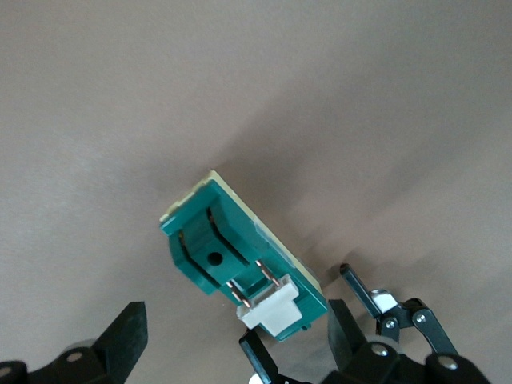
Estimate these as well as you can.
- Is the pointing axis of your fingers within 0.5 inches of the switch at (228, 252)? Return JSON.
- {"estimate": false}
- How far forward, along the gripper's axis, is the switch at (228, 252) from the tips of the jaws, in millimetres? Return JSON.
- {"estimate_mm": 5}
